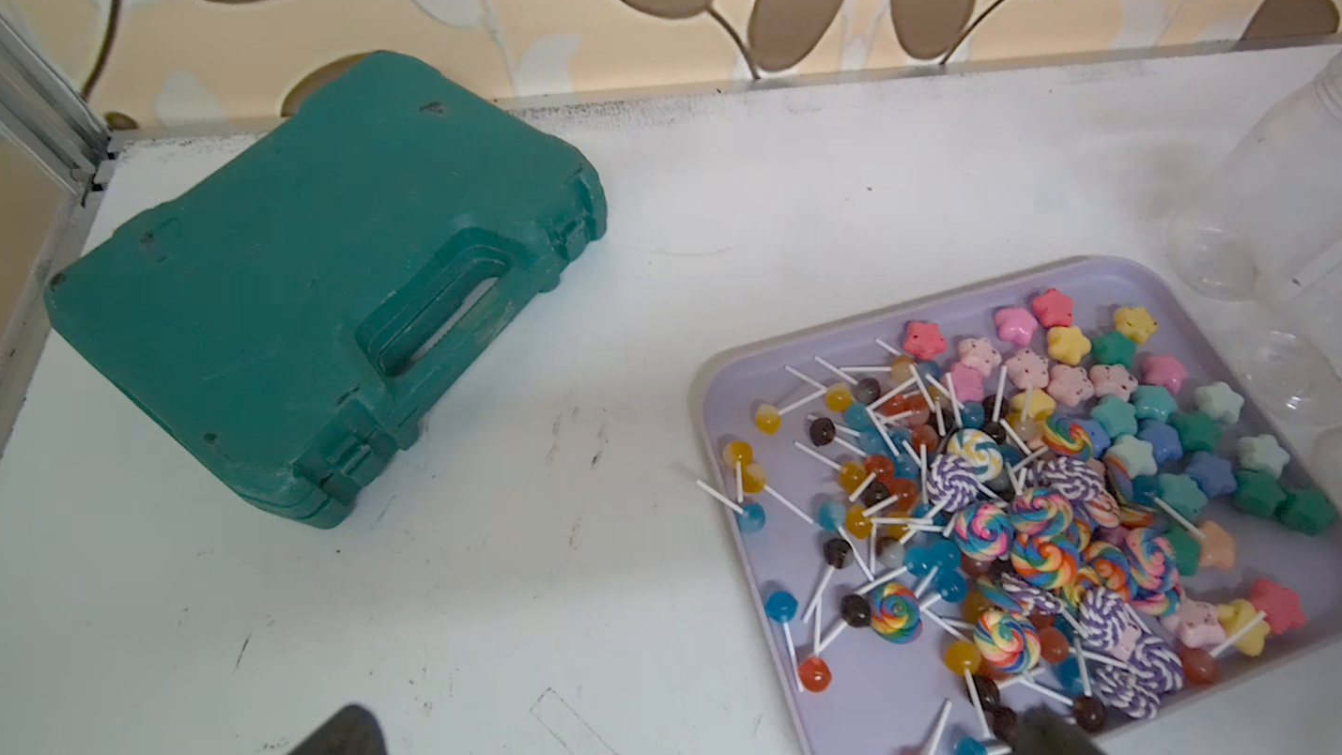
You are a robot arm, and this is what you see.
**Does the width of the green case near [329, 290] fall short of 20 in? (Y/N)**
Y

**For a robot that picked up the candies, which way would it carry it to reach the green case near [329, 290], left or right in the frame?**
left

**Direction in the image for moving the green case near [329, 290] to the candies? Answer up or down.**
down

